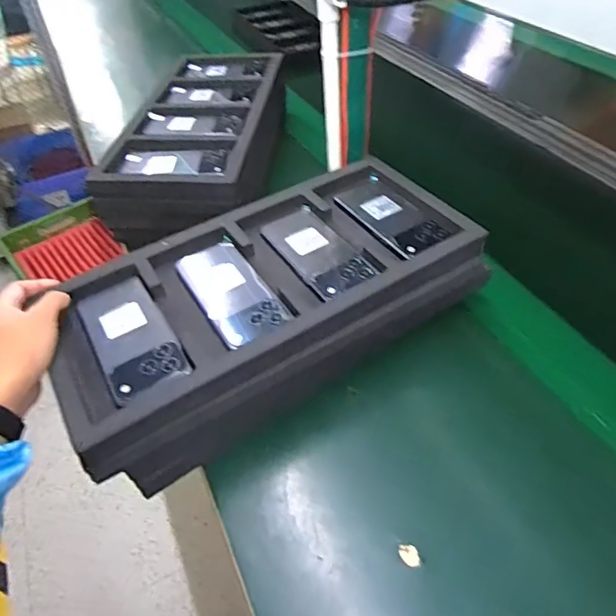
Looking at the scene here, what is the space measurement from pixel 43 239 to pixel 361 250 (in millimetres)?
1697

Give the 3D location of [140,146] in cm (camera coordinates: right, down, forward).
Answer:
(-27.2, -26.3, 79.2)

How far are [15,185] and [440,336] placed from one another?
7.471ft

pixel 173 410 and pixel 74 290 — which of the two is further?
pixel 74 290

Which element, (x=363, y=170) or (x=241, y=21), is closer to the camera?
(x=363, y=170)

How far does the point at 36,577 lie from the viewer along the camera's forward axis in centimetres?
120.1

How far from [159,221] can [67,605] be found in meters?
0.939

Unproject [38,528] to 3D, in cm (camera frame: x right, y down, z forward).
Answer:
(-68.1, 55.4, 127.5)

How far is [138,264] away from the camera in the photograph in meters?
0.566

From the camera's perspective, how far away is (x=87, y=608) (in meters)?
1.136

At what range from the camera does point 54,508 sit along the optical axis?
1.308 m

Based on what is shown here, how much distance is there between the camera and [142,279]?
55.8 cm

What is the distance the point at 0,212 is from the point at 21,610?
172.9 cm

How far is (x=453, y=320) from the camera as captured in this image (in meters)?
0.640

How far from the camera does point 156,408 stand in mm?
443

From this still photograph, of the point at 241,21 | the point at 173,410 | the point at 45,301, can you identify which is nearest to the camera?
the point at 173,410

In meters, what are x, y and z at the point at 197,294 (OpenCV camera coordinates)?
(-0.122, -0.016, 0.546)

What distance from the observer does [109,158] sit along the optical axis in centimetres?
75.2

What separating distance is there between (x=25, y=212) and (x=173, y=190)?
6.348 ft

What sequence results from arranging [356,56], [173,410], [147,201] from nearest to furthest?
[173,410]
[356,56]
[147,201]

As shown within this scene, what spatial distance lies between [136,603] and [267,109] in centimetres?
108.9

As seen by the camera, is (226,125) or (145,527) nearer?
(226,125)

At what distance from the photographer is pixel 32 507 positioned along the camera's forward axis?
1309 mm
